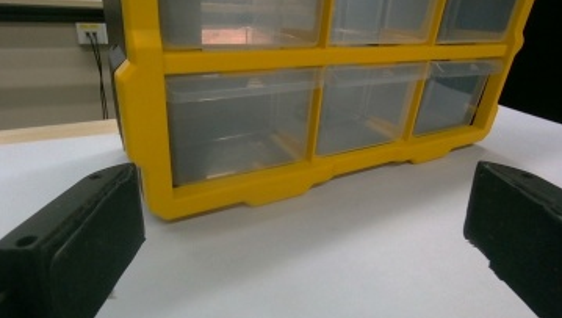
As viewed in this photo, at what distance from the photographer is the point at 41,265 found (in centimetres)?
5.5

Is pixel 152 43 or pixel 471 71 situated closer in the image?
pixel 152 43

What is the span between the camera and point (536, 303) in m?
0.065

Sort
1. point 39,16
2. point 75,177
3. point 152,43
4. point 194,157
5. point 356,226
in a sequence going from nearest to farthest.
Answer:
point 152,43 → point 194,157 → point 356,226 → point 75,177 → point 39,16

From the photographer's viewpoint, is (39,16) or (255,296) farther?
(39,16)

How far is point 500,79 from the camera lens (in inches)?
14.88

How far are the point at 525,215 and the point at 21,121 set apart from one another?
156.9 centimetres

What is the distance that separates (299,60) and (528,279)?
0.660 feet

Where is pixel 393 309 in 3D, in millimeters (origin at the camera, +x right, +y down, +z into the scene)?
(64, 86, 198)

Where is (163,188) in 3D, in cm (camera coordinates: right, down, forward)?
(-7.7, 1.9, 22.1)

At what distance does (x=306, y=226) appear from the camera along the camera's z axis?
0.837 feet

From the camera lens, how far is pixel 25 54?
1158 millimetres

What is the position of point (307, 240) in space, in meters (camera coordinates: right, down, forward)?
(0.018, 0.058, 0.242)

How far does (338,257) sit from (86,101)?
54.98 inches

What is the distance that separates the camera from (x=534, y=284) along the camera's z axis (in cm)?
6.5

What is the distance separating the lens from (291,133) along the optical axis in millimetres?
275

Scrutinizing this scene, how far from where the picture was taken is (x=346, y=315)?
0.191 m

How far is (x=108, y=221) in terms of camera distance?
7.4 cm

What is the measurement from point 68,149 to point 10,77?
1.161 metres

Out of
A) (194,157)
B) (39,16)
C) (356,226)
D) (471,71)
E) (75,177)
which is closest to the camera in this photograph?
(194,157)

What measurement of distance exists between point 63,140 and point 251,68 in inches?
9.62

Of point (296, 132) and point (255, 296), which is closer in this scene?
point (255, 296)

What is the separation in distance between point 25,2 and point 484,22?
132.0cm
